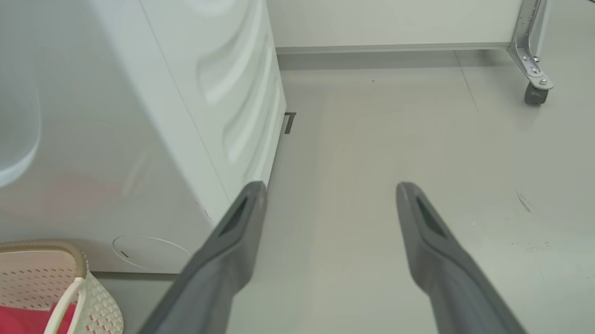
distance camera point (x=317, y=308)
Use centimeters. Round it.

47 centimeters.

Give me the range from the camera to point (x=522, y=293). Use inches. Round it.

About 17 inches.

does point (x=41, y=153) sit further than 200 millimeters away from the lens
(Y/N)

Y

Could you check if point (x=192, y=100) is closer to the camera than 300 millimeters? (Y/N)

N

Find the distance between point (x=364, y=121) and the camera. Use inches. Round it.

Its depth is about 31 inches.

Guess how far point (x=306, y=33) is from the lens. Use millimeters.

The camera is 869 millimeters from point (x=306, y=33).

